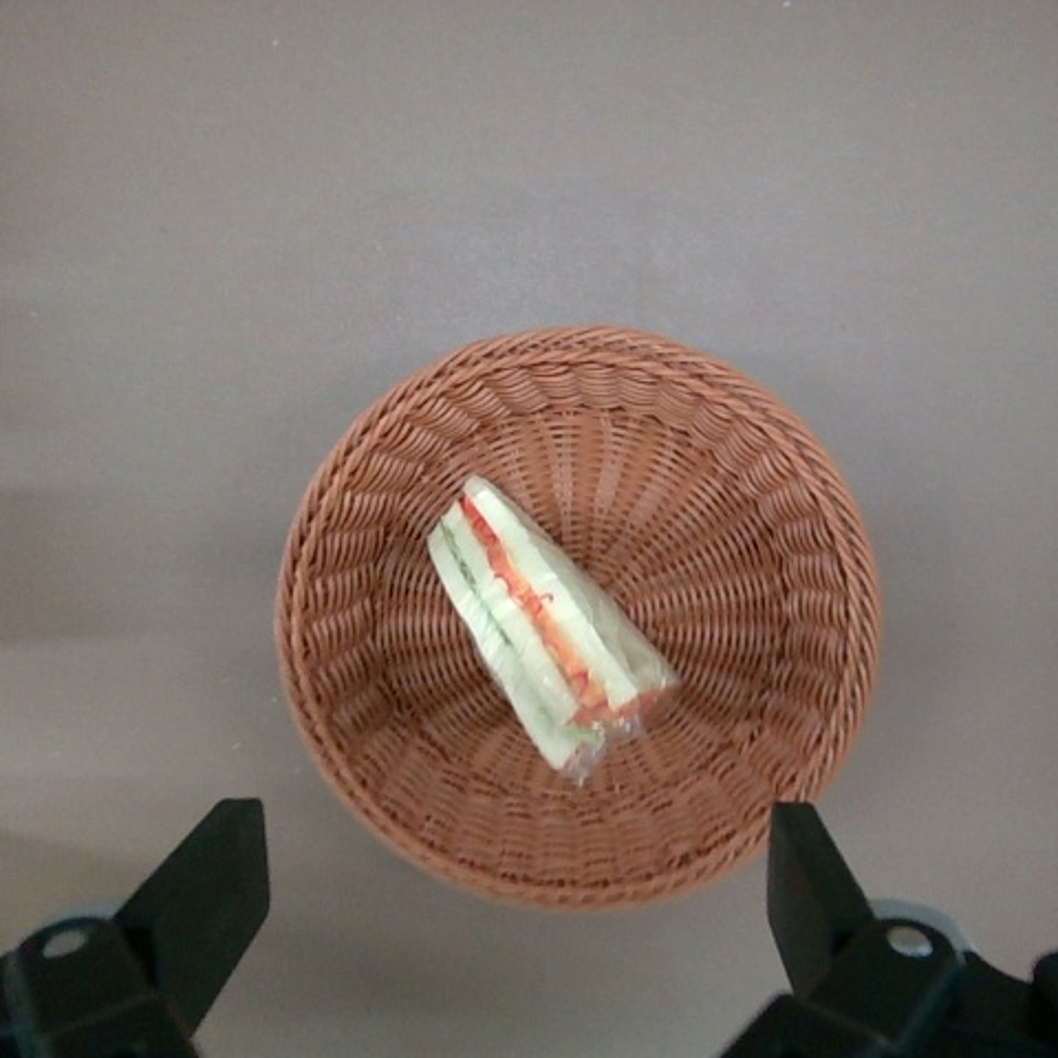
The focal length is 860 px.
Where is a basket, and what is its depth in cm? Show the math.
Location: (673, 474)
Endpoints: (365, 820), (790, 413)
Span in the image = sqrt((790 - 365)^2 + (820 - 413)^2) = 588 px
Physical span ≈ 29.1 cm
Distance = focal length * physical span / span in the image = 860 * 29.1 / 588 = 42.6 cm
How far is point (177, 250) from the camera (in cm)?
43.8
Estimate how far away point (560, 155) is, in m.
0.431
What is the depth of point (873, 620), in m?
0.410
